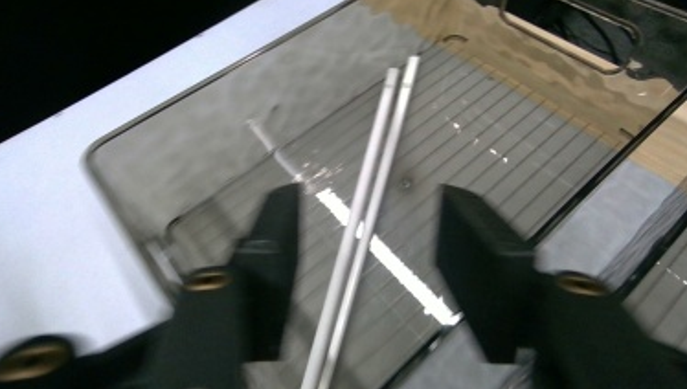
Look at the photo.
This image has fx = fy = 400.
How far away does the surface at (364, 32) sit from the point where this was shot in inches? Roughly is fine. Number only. 10
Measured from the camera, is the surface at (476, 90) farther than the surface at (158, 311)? Yes.
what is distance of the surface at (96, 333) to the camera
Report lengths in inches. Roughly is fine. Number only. 8
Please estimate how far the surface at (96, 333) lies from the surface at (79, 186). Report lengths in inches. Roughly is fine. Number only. 4
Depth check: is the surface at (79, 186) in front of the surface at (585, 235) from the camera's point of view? No.
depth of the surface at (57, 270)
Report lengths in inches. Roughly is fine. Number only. 9
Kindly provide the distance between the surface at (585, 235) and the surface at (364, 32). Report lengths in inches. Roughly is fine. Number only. 7
